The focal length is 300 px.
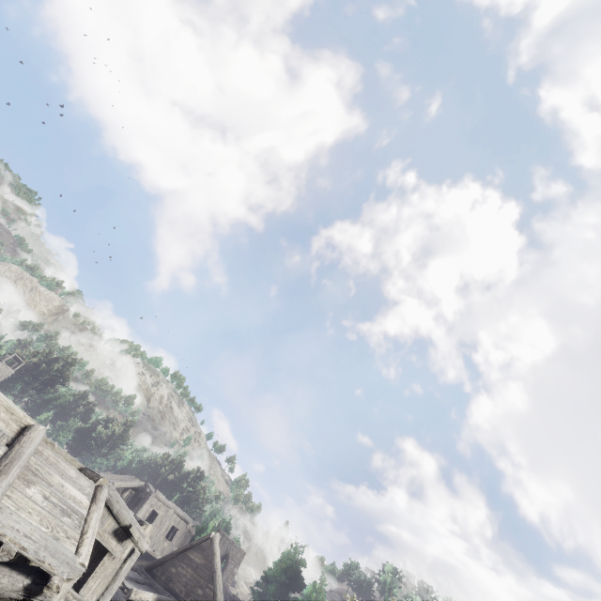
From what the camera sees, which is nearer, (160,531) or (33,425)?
(33,425)

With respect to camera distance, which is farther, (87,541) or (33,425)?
(33,425)

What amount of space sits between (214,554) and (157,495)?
1170cm

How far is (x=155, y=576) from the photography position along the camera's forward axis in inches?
677

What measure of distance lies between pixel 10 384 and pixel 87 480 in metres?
87.4

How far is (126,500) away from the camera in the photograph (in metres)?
30.9

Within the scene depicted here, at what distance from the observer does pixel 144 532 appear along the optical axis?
9.36 meters

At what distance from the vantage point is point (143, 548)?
9.16m

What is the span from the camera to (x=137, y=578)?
52.1 ft

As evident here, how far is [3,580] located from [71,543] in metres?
1.20

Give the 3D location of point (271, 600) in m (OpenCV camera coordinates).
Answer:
(-3.25, 34.04, 34.09)

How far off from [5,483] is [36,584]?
205 cm

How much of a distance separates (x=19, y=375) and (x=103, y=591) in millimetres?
85705

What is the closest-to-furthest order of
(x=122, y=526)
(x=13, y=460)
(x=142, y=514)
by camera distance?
(x=13, y=460)
(x=122, y=526)
(x=142, y=514)

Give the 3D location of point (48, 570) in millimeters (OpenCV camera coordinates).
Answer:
(-4923, 5271, 5867)

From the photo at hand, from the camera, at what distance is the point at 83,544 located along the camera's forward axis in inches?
270

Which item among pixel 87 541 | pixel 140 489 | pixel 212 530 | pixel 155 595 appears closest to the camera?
pixel 87 541

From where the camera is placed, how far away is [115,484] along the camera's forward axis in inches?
979

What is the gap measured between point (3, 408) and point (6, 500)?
260 centimetres

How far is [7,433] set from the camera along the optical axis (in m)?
7.33

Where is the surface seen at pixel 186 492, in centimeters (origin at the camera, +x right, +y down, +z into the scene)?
(-2738, 4609, 7212)

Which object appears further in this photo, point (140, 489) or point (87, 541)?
point (140, 489)

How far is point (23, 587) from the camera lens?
5738mm
